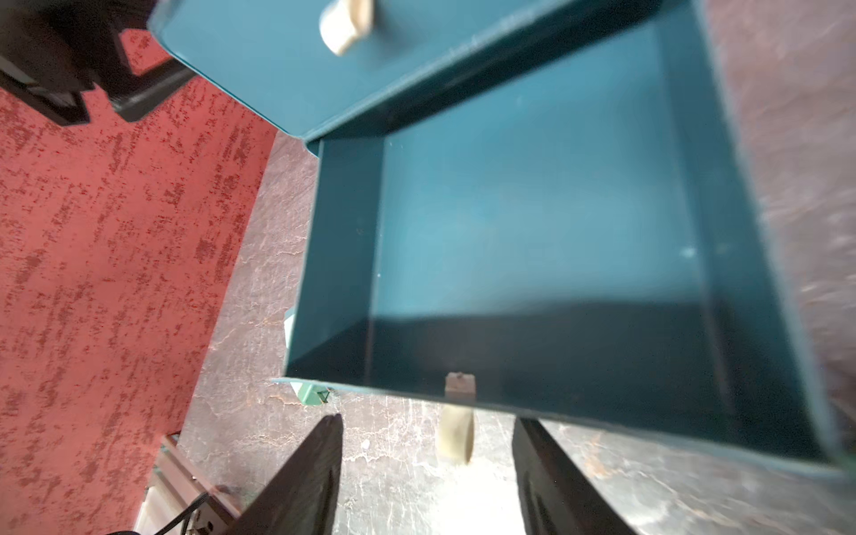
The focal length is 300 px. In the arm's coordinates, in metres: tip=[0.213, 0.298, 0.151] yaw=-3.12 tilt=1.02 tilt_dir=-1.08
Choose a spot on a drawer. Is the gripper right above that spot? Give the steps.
Drawer: at (536, 240)
Spot straight below the gripper: (461, 429)
Gap right in the picture ≈ 0.030 m
Gap up in the picture ≈ 0.076 m
Picture right, in the arm's axes = (cos(yaw), sin(yaw)) = (cos(-3.12), sin(-3.12)) = (-1.000, -0.022)
Picture up, in the arm's axes = (-sin(yaw), cos(yaw)) = (0.022, -1.000)
Move = gap right × picture right + gap up × picture up = 0.030 × (-1.000, -0.022) + 0.076 × (0.022, -1.000) = (-0.028, -0.077) m
New position = tip + move = (0.213, 0.298) + (-0.028, -0.077) = (0.185, 0.221) m
Length of the move = √((-0.028)² + (-0.077)²) = 0.082 m
Lined up (within 0.02 m)? 0.082 ≥ 0.02, so no
